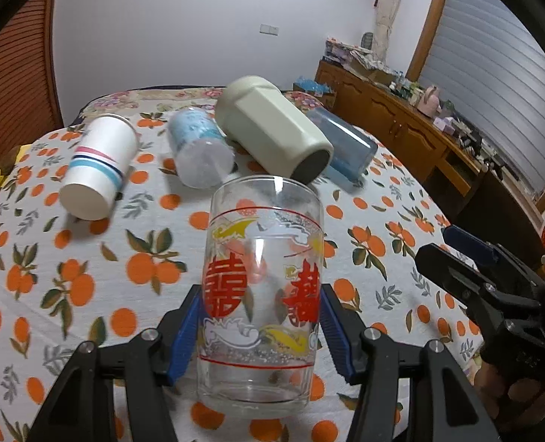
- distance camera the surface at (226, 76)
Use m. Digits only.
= 1.723
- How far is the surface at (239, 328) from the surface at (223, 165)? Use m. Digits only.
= 0.163
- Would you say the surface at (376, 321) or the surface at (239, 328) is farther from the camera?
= surface at (376, 321)
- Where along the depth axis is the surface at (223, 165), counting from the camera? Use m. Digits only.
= 0.211
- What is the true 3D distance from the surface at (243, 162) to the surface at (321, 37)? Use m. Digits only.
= 2.224
